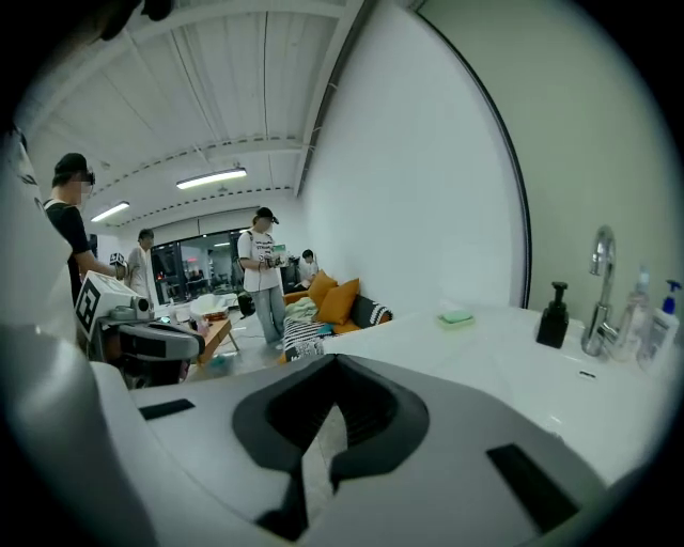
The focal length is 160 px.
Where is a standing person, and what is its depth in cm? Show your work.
Pixel: (262, 272)
Edges: (244, 278), (280, 275)
Span in the image = √((280 − 244)² + (278 − 275)²) = 36 px
Real span ≈ 41.3 cm
Distance from the camera = focal length × real span / span in the image = 160 × 41.3 / 36 = 183.6 cm
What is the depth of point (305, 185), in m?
3.058
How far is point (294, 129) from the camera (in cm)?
184.4
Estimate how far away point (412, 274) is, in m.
0.737
